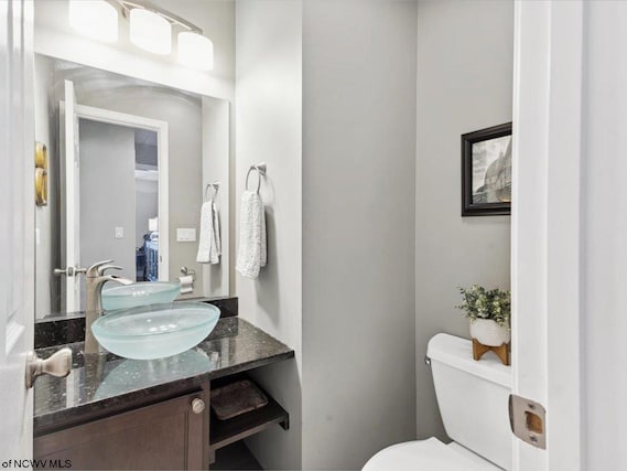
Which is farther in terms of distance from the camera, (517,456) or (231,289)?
(231,289)

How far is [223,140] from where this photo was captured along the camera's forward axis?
1.65 meters

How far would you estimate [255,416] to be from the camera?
132 centimetres

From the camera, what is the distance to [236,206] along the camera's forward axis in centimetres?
169

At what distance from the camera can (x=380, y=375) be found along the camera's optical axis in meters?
1.46

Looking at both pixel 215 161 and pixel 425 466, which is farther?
pixel 215 161

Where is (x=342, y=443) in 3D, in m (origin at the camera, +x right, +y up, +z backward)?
(0.12, -0.90, -1.34)

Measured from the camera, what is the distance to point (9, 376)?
0.44m

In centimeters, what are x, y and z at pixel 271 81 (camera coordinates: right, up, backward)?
(-19, 70, -138)

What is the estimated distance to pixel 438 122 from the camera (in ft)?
4.99

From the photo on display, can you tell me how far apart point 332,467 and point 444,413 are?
0.52 metres

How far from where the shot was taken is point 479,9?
1.35 metres

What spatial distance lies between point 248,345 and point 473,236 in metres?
1.10

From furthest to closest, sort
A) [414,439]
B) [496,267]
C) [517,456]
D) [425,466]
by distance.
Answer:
1. [414,439]
2. [496,267]
3. [425,466]
4. [517,456]

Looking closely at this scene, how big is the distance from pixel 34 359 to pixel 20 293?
0.16m

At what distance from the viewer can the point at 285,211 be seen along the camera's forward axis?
131 centimetres

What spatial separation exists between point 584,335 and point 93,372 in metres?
1.32

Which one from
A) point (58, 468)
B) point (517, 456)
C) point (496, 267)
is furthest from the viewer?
point (496, 267)

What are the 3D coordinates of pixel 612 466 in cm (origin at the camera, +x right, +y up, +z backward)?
(33, -25, -35)

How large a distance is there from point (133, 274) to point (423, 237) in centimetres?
142

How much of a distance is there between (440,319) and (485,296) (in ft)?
1.14

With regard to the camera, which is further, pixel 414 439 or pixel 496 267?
pixel 414 439

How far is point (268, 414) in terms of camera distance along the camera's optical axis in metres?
1.32
